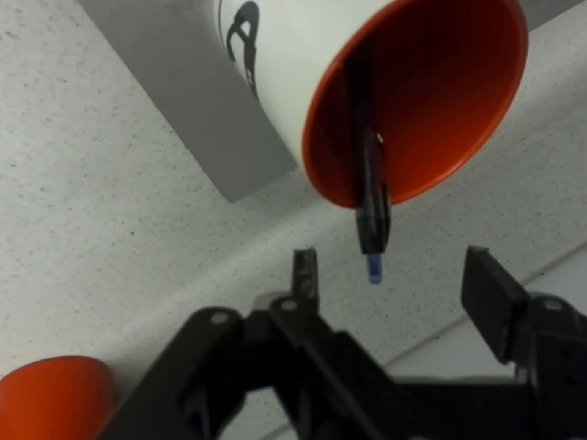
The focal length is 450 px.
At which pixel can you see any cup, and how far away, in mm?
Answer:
(286, 73), 137 mm
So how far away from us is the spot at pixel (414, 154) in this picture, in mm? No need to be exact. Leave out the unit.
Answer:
176
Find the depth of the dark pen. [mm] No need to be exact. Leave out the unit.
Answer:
158
